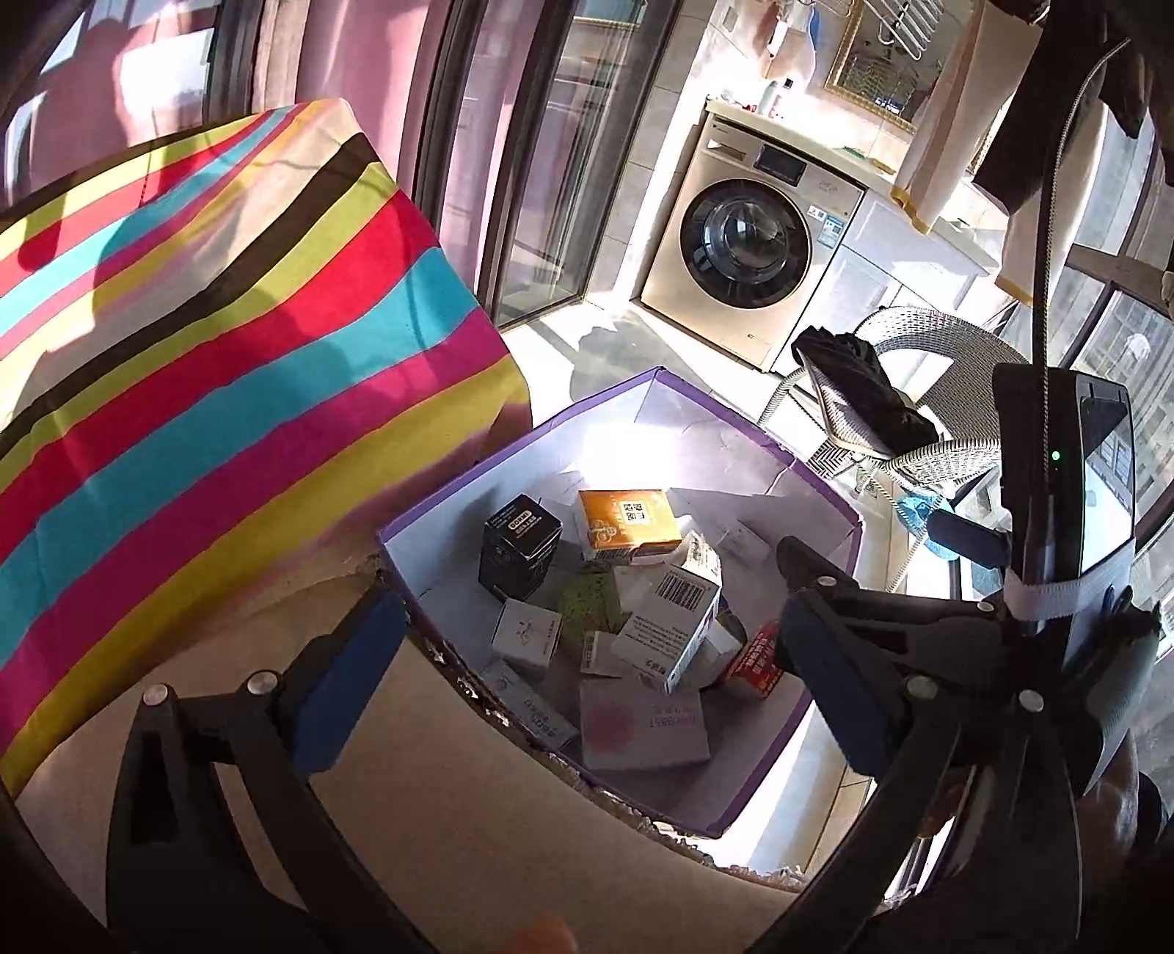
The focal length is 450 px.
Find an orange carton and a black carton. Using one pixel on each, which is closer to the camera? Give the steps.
Orange carton: pixel (626, 525), depth ≈ 33.3 cm
Black carton: pixel (517, 555), depth ≈ 27.5 cm
Compare the depths: 27.5 < 33.3
Closer to the camera: black carton
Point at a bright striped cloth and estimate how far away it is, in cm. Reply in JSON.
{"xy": [220, 368], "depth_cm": 22.2}
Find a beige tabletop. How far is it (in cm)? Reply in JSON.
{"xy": [455, 808], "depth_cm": 10.9}
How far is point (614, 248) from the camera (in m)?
1.521
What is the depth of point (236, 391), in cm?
21.3
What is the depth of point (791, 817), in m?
0.602
